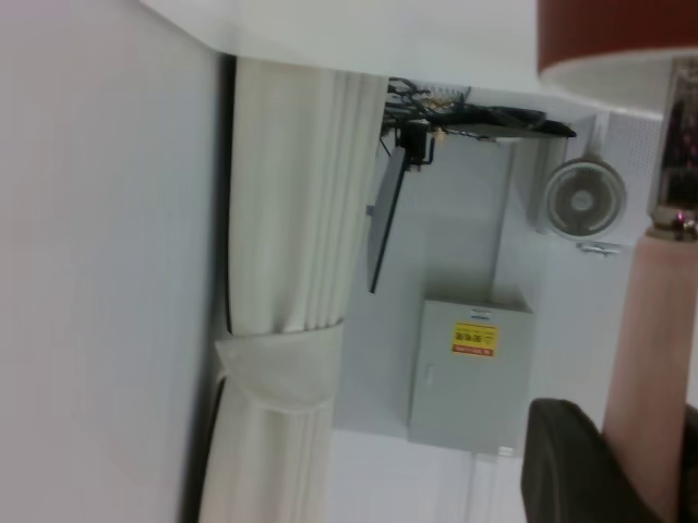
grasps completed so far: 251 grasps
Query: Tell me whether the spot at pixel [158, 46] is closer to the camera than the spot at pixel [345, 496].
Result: Yep.
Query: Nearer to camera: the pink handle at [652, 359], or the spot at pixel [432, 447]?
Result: The pink handle at [652, 359].
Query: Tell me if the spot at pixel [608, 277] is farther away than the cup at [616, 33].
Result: Yep.
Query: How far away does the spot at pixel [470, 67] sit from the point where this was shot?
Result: 61.6 cm.
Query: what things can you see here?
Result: curtain, grey wall box, cables, round fan-like thing, pink rod, reddish cup-like object
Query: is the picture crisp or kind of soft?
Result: it's kind of soft, with blurry edges in places.
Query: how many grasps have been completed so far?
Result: 251 grasps have been completed so far.
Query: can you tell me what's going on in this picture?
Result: it's a sideways view of a room with a tied-back cream curtain, a grey box on a pale wall, some tangled cables, and a pink rod-like thing and a reddish cup-like thing up close.
